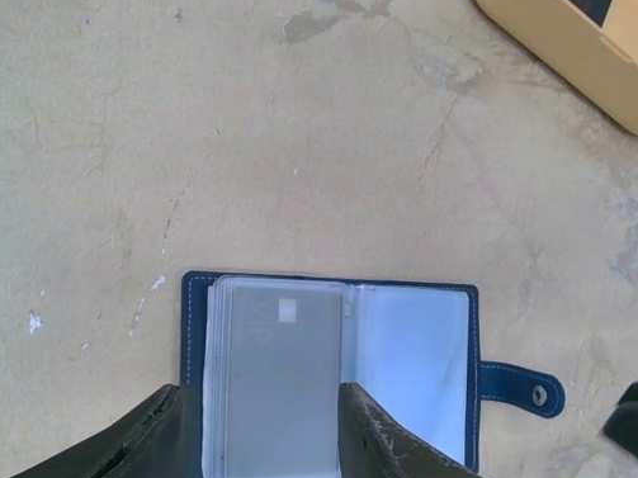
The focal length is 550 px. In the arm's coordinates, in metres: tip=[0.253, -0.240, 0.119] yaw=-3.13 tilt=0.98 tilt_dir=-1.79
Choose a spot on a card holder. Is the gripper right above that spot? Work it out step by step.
Card holder: at (286, 336)
Going straight down, the gripper lands at: (197, 382)
Offset right in the image ≈ 0.037 m
Offset up in the image ≈ 0.022 m
Image right, in the arm's axes = (cos(yaw), sin(yaw)) = (cos(-3.13), sin(-3.13)) = (-1.000, -0.012)
Image up, in the arm's axes = (-sin(yaw), cos(yaw)) = (0.012, -1.000)
Move = offset right × image right + offset up × image up = 0.037 × (-1.000, -0.012) + 0.022 × (0.012, -1.000) = (-0.037, -0.022) m
New position = tip + move = (0.253, -0.240) + (-0.037, -0.022) = (0.216, -0.262) m
Distance to move = √((-0.037)² + (-0.022)²) = 0.043 m
Lined up (within 0.02 m)? 0.043 ≥ 0.02, so no
